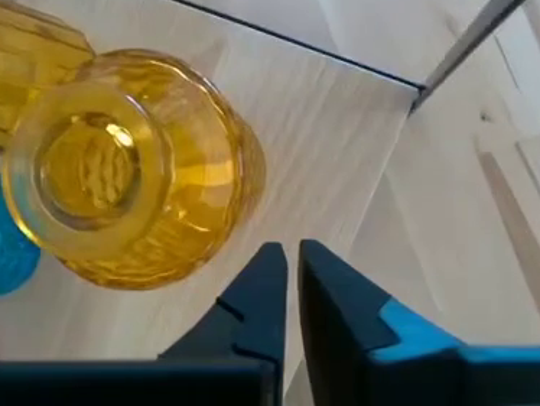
What gripper opening do I need for the round amber vase in m?
Approx. 0.064 metres.
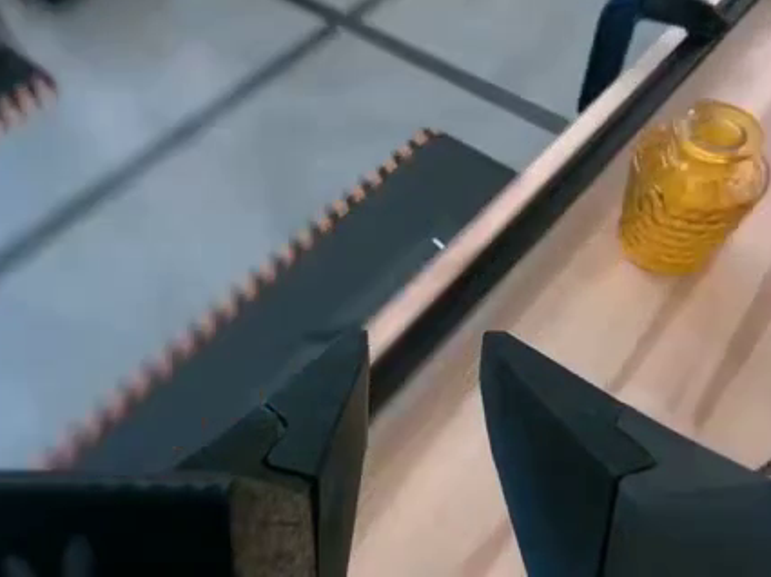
What gripper opening do I need for the ribbed amber vase in m?
Approx. 0.072 metres.
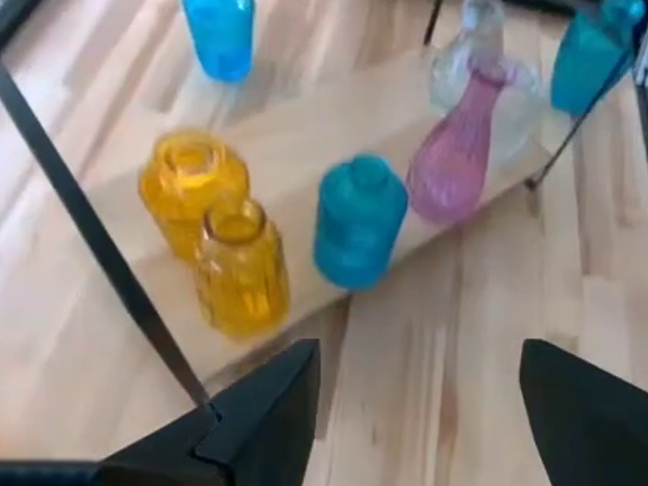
What gripper opening do I need for the teal vase near (354,220) in m?
Approx. 0.058 metres.
